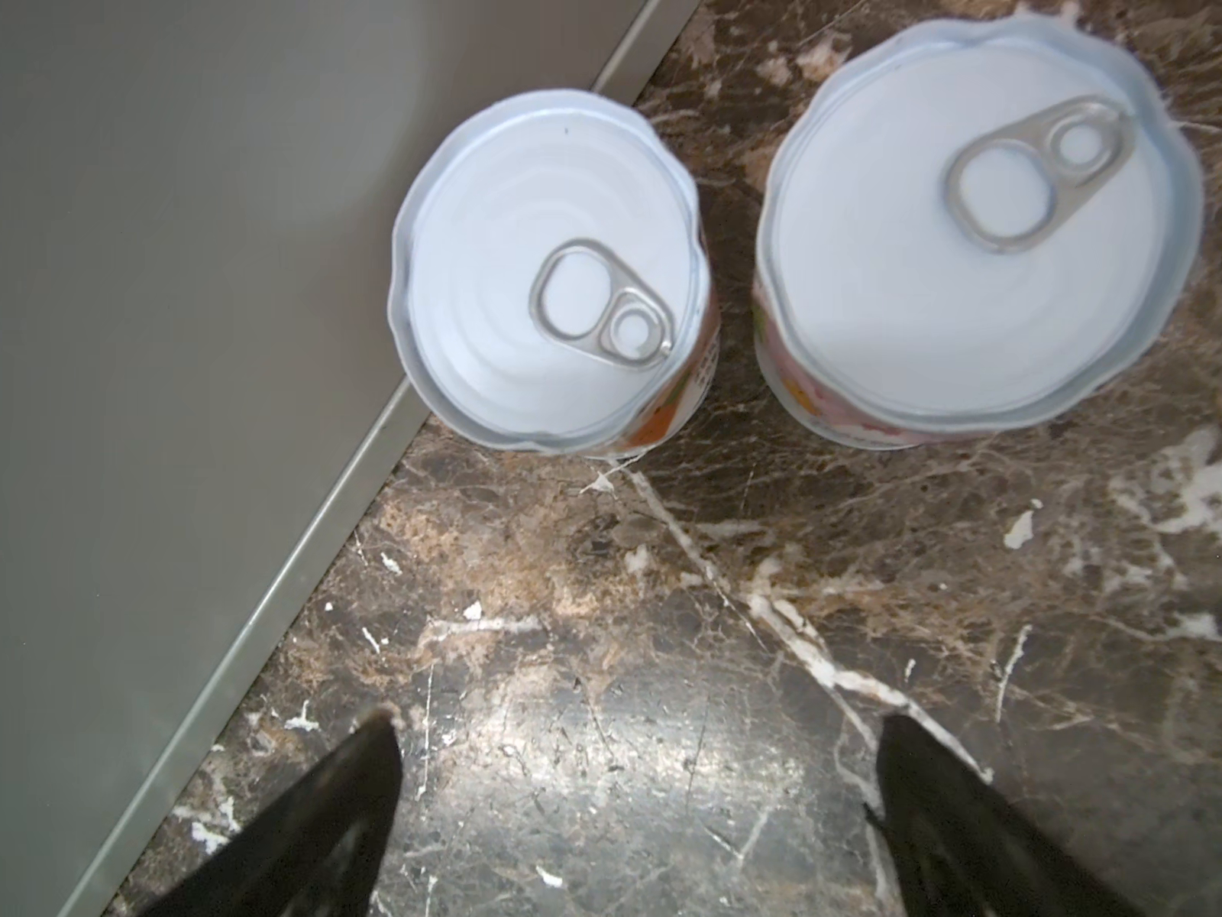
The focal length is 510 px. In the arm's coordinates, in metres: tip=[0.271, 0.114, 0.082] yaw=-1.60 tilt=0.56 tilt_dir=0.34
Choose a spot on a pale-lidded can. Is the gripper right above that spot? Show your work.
Pale-lidded can: pixel (554, 313)
Going straight down, the gripper lands at: (681, 633)
Error right in the picture ≈ -0.019 m
Error up in the picture ≈ 0.080 m
Picture right, in the arm's axes = (cos(yaw), sin(yaw)) = (cos(-1.60), sin(-1.60)) = (-0.029, -1.000)
Picture up, in the arm's axes = (-sin(yaw), cos(yaw)) = (1.000, -0.029)
Move = error right · picture right + error up · picture up = -0.019 · (-0.029, -1.000) + 0.080 · (1.000, -0.029) = (0.081, 0.017) m
Target = tip + move = (0.271, 0.114) + (0.081, 0.017) = (0.352, 0.131) m
Distance to move = √(0.081² + 0.017²) = 0.083 m
Lined up (within 0.02 m)? 0.083 ≥ 0.02, so no
